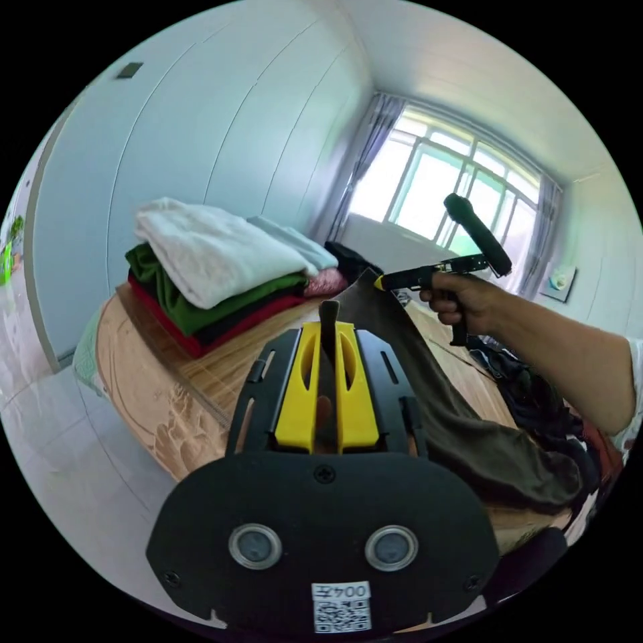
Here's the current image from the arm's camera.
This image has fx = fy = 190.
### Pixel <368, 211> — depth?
Maybe 242.7 cm.

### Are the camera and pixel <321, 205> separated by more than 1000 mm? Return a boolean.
True

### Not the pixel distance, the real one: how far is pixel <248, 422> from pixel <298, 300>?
About 59.2 cm.

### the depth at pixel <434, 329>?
The depth is 111.5 cm.

